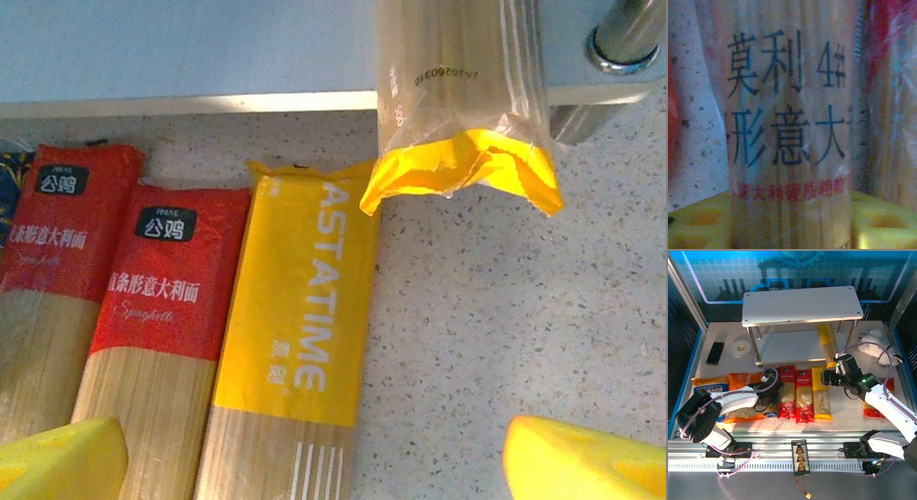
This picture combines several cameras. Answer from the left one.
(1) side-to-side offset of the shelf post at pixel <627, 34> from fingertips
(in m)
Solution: right: 0.137 m
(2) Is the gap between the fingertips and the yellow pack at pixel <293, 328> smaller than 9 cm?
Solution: no
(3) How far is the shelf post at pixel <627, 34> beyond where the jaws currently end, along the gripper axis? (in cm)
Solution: about 14.9 cm
